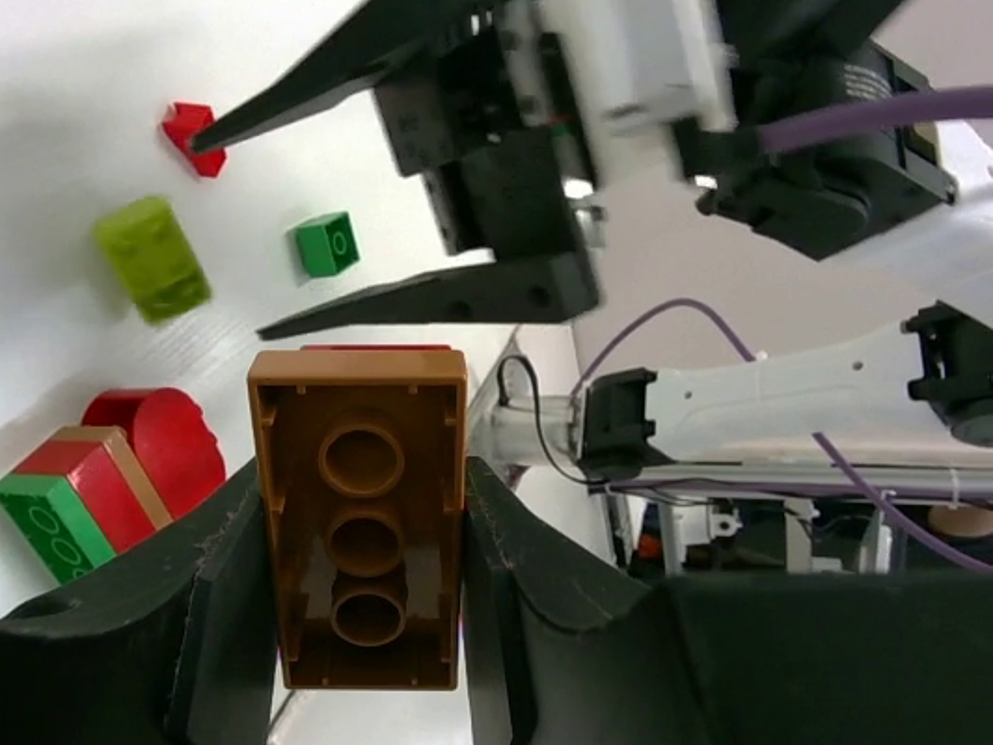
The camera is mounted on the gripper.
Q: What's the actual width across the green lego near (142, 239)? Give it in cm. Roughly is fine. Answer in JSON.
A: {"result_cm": 3}
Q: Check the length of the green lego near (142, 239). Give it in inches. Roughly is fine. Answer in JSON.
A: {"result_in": 2}
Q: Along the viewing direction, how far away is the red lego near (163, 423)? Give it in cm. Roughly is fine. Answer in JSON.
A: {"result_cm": 30}
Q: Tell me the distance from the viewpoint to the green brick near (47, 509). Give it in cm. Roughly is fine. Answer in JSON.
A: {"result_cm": 26}
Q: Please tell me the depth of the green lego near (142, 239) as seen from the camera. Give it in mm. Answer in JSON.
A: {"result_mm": 300}
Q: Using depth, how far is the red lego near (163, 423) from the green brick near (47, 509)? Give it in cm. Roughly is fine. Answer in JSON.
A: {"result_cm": 6}
